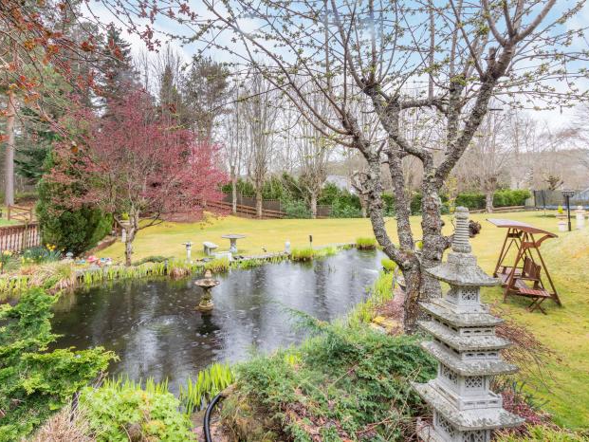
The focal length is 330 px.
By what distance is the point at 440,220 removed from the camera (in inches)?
175

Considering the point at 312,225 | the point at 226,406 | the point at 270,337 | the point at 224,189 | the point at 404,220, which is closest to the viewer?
the point at 226,406

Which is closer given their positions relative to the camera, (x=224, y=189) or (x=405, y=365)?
(x=405, y=365)

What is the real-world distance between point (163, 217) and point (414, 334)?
10929mm

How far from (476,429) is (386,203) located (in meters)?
27.8

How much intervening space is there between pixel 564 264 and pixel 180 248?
13.8 metres

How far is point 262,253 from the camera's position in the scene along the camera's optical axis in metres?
13.8

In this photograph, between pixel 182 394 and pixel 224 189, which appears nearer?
pixel 182 394

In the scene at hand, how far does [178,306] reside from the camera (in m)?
7.96

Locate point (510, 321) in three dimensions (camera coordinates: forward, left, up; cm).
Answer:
(529, -352, -163)

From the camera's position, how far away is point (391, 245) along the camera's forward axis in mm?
4615

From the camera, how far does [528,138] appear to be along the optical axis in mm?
33838

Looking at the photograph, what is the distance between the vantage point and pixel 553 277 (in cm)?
872

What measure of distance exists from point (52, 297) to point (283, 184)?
2668cm

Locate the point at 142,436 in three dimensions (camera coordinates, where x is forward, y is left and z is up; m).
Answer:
(2.94, 1.37, -1.94)

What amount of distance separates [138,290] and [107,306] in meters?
1.26

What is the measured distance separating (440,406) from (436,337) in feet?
1.71

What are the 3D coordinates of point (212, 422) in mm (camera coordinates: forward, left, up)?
(3517, 881, -2175)

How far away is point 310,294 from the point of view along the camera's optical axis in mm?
9139

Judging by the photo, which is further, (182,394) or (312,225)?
(312,225)

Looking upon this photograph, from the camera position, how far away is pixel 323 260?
13534 mm

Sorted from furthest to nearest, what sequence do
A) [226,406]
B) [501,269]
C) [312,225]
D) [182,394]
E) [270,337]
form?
[312,225], [501,269], [270,337], [182,394], [226,406]

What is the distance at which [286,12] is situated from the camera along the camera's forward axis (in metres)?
3.72
